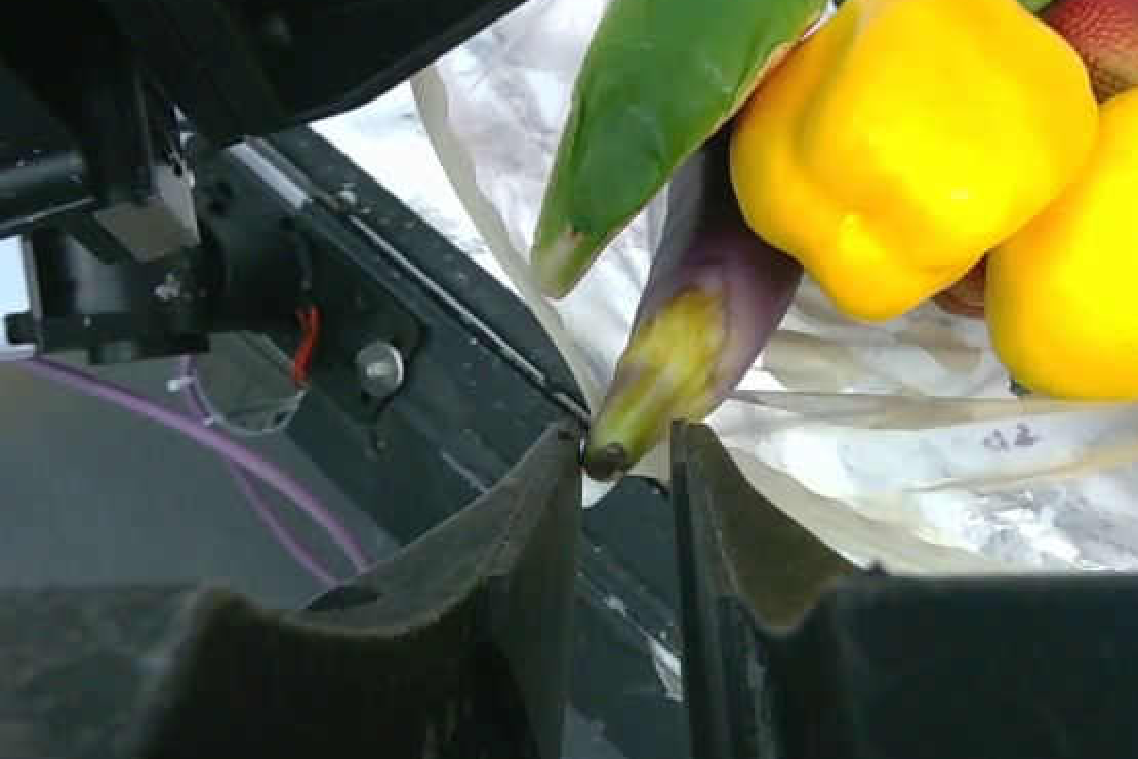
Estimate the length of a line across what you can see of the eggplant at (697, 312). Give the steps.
True span ≈ 2.8 cm
Edges: (642, 294), (770, 337)
Span in pixels = √((770 − 642)² + (337 − 294)²) = 135 px
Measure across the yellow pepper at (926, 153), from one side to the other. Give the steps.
True span ≈ 5.6 cm
Edges: (812, 38), (1010, 237)
Span in pixels = √((1010 − 812)² + (237 − 38)²) = 281 px
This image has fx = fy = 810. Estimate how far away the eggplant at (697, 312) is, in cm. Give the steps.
Depth = focal length × true span / span in pixels = 810 × 2.8 / 135 = 16.8 cm
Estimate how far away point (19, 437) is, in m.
0.56
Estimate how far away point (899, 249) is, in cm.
15.2
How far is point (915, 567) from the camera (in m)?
0.35
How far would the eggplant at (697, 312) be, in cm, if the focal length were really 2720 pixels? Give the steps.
Depth = focal length × true span / span in pixels = 2720 × 2.8 / 135 = 56.4 cm
